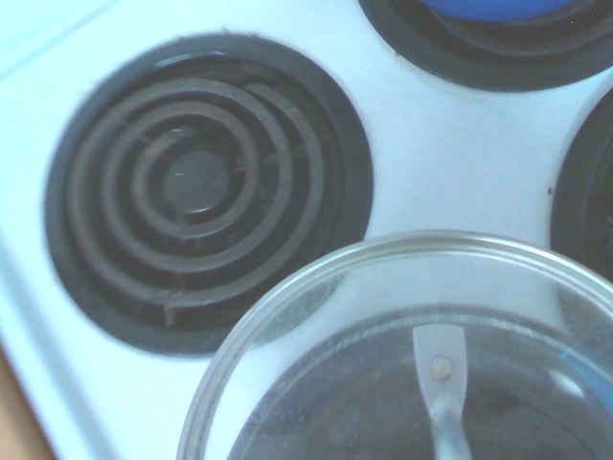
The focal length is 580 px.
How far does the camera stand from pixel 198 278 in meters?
0.303

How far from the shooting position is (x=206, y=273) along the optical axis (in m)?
0.302

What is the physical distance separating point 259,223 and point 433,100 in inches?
4.66

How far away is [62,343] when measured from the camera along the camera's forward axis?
308mm

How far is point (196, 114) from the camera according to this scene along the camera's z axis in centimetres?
32.6

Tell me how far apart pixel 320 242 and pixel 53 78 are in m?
0.191

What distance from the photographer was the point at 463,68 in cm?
32.1

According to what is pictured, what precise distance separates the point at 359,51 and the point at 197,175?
11.7cm

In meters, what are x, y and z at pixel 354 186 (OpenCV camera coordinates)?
(0.025, -0.020, 0.311)

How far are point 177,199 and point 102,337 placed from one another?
0.269ft

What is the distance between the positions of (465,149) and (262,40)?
0.131 m

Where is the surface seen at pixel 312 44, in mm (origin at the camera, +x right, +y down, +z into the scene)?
(3, -104, 338)

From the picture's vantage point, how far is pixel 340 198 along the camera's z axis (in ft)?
1.015

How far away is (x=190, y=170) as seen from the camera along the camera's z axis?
320mm

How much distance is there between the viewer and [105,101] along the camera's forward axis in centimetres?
33.7

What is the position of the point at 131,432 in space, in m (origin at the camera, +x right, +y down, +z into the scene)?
(-0.088, 0.104, 0.294)

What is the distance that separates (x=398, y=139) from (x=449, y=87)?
0.041 meters

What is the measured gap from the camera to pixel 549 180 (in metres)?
0.306
